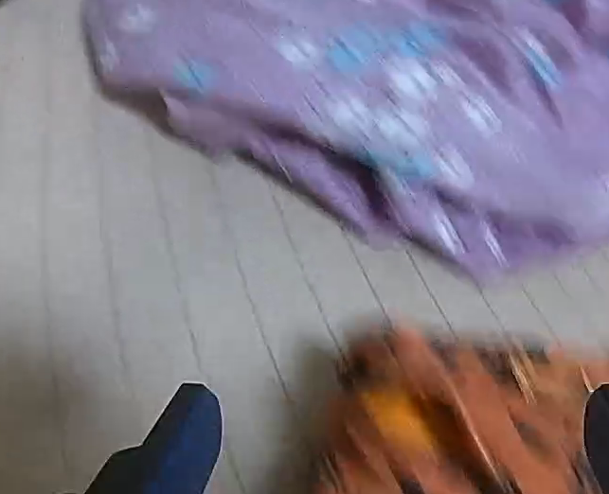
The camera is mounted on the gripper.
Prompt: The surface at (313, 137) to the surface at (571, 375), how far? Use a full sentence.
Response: The real-world distance between the surface at (313, 137) and the surface at (571, 375) is approximately 20.3 centimetres.

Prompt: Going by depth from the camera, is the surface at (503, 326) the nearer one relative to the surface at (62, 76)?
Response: yep

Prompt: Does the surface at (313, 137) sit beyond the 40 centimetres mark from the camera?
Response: nope

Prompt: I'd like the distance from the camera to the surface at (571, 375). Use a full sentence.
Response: In this image, the depth of the surface at (571, 375) is roughly 28.9 centimetres.

